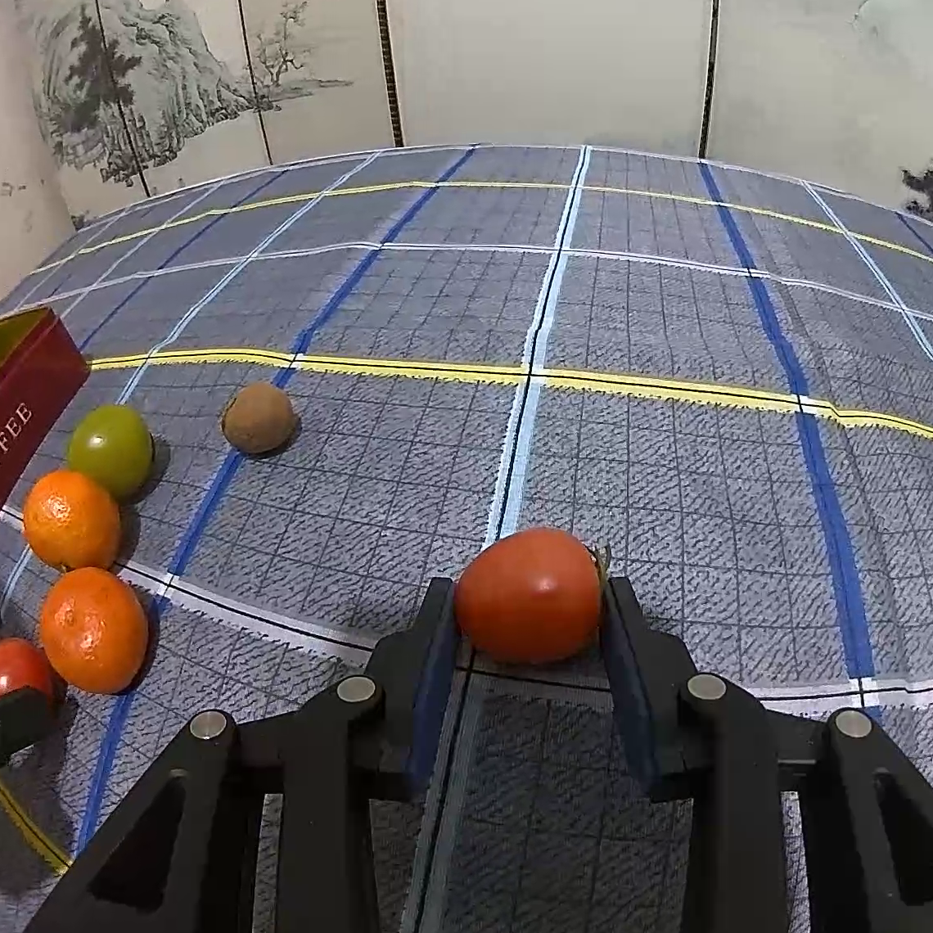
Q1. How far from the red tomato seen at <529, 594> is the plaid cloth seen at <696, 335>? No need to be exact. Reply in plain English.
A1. I get 15 cm.

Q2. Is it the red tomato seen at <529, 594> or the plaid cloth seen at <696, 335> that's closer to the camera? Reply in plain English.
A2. It's the red tomato.

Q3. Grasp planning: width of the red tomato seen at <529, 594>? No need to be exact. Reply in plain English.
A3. Looks like 3 cm.

